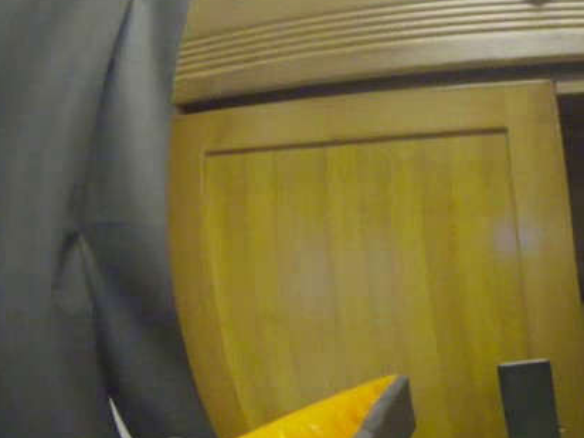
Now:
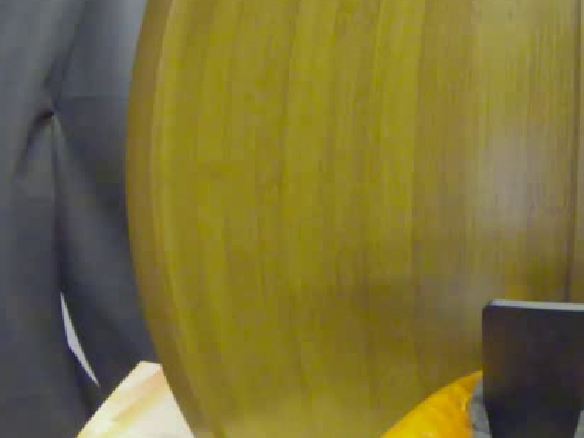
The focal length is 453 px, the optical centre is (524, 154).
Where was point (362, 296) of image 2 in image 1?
out of view
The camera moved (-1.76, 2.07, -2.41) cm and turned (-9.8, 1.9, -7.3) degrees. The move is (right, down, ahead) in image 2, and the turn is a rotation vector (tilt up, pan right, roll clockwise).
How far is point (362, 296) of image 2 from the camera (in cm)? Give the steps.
Match in image 1: out of view, so can't triangulate
Depth ≈ 17.1 cm
